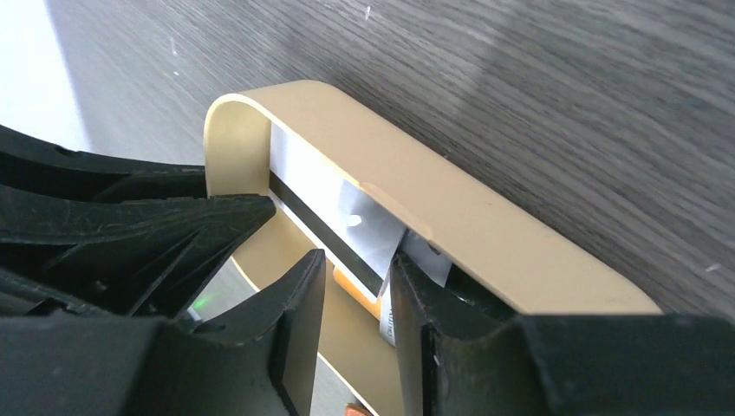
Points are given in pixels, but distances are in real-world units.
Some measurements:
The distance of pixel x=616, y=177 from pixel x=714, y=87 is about three centimetres.
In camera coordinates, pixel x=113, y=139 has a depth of forty centimetres.
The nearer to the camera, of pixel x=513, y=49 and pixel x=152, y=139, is pixel x=513, y=49.
